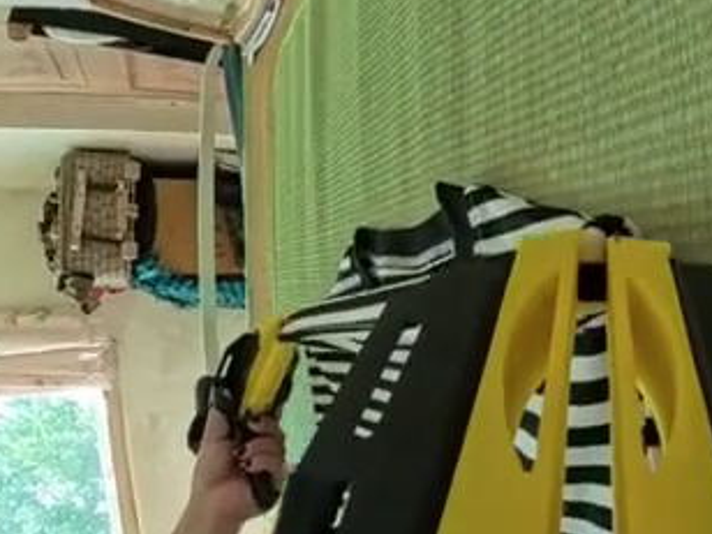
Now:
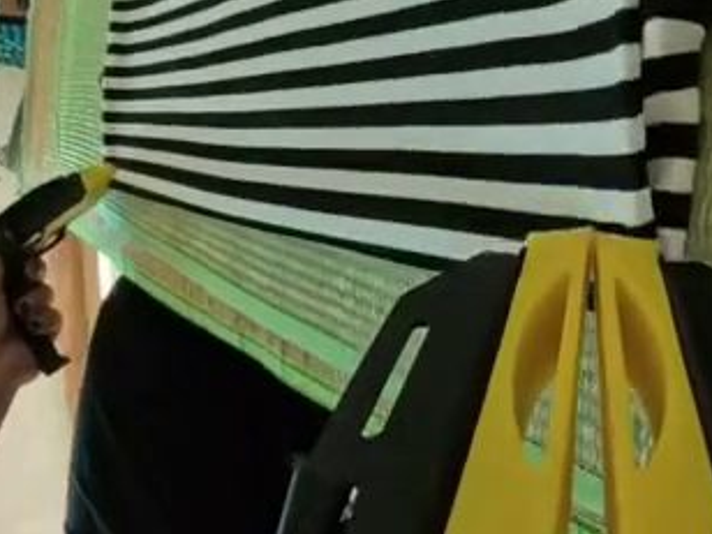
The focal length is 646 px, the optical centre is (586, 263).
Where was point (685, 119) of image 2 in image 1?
out of view
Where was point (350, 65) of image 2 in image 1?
out of view
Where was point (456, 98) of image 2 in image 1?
out of view
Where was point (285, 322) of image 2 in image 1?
out of view
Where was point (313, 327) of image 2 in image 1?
out of view
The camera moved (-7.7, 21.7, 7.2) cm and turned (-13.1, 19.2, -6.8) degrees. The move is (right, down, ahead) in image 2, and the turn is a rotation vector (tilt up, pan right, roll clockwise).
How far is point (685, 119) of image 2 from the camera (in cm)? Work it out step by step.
Same point in image 1: out of view, so can't triangulate
Estimated depth ≈ 17.5 cm
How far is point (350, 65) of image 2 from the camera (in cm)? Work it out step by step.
Same point in image 1: out of view, so can't triangulate
Estimated depth ≈ 26.6 cm
